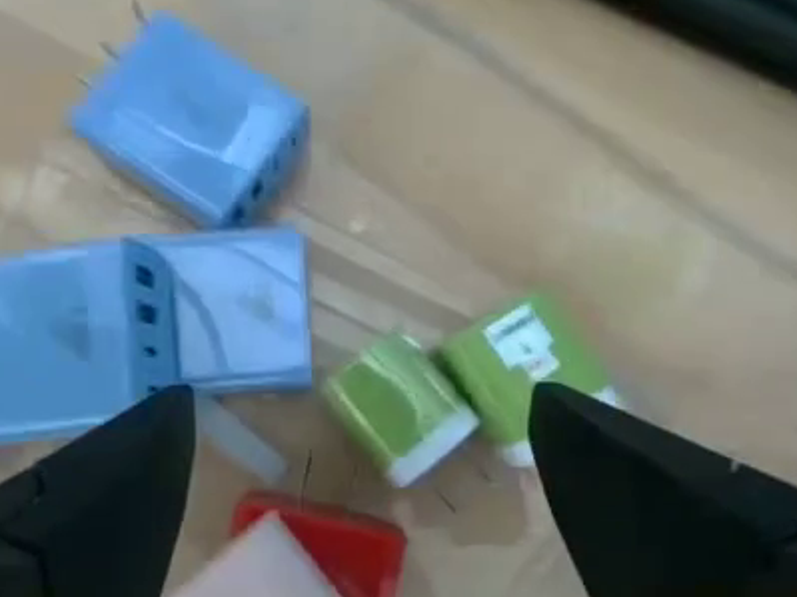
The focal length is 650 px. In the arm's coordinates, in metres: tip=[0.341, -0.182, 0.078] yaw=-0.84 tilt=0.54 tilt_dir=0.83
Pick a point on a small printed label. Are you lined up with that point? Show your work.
Small printed label: at (518, 334)
Spot straight below the gripper: (363, 414)
Gap right in the picture ≈ 0.040 m
Gap up in the picture ≈ 0.021 m
Picture right, in the arm's axes = (cos(yaw), sin(yaw)) = (cos(-0.84), sin(-0.84)) = (0.667, -0.745)
Picture up, in the arm's axes = (-sin(yaw), cos(yaw)) = (0.745, 0.667)
Move = gap right · picture right + gap up · picture up = 0.040 · (0.667, -0.745) + 0.021 · (0.745, 0.667) = (0.042, -0.016) m
Goal = tip + move = (0.341, -0.182) + (0.042, -0.016) = (0.383, -0.198) m
Length of the move = √(0.042² + (-0.016)²) = 0.045 m
Lined up (within 0.02 m)? 0.045 ≥ 0.02, so no
